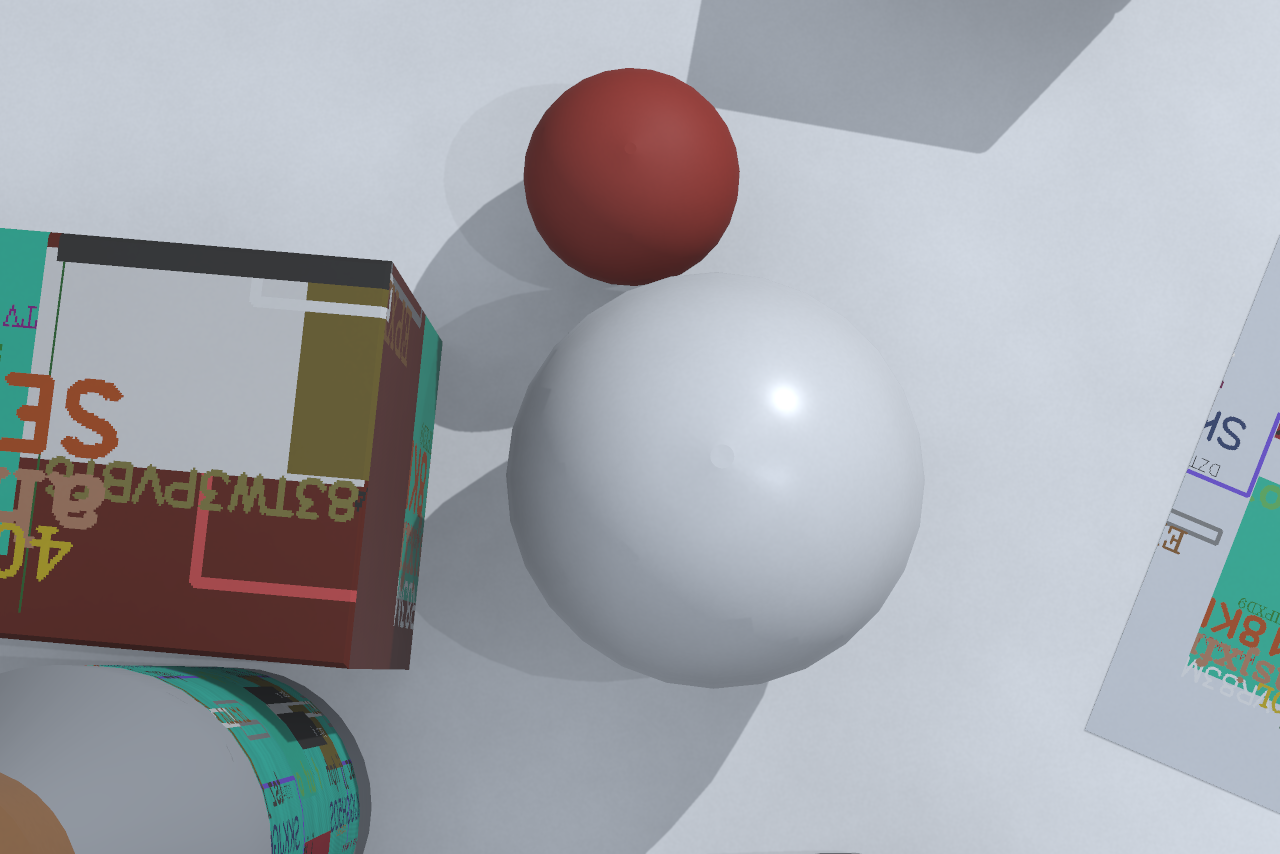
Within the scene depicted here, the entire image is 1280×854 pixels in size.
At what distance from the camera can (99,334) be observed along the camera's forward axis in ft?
0.961

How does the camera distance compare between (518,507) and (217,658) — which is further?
(217,658)

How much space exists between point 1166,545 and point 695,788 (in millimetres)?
101

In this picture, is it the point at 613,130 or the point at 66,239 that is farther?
the point at 613,130

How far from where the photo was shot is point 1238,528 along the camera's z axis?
1.189 ft

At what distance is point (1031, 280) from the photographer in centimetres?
36.9

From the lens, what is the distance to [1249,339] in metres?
0.367

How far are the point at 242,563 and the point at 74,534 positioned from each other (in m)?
0.026

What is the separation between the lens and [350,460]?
29.0 cm

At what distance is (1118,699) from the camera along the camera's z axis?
35.8cm

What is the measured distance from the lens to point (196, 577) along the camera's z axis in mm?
288

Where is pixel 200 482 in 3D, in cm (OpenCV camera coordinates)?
(-6.7, 0.8, 29.0)

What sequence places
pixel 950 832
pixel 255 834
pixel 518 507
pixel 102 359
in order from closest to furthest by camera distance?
pixel 255 834, pixel 102 359, pixel 518 507, pixel 950 832

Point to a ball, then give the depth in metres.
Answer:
(631,177), 0.332 metres

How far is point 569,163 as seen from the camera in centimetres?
33.5

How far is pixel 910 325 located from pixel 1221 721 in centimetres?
9.5

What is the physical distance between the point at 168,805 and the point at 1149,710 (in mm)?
197

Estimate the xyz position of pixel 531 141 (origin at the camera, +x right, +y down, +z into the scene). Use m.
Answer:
(-0.020, -0.052, 0.346)
